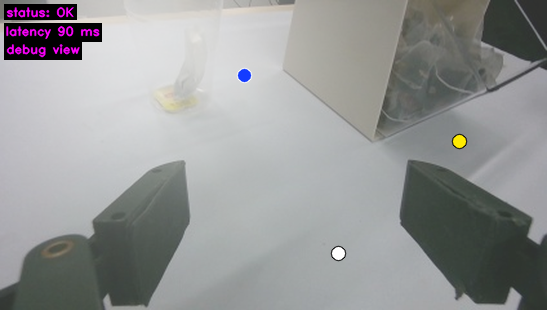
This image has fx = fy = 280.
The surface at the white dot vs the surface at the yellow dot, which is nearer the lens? the surface at the white dot
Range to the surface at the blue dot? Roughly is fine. 277 millimetres
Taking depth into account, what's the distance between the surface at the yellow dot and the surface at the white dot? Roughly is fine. 182 millimetres
